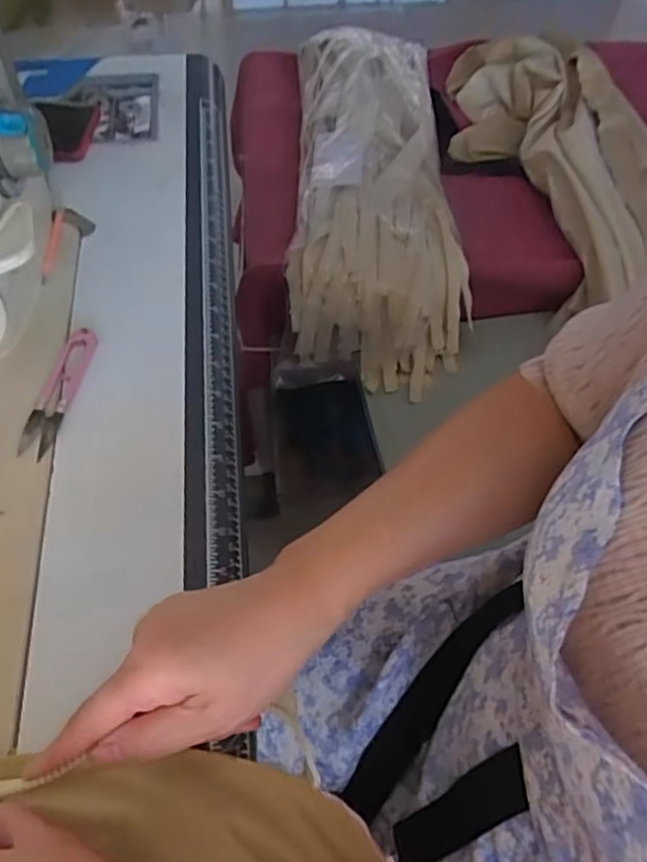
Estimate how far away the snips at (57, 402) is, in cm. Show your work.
Opposite edges: (94, 332), (36, 459)
Physical size ≈ 9.4 cm
Size in the image = √((94 - 36)² + (459 - 332)²) = 140 px
Focal length ≈ 660 px
Distance = focal length × physical size / size in the image = 660 × 9.4 / 140 = 44.3 cm
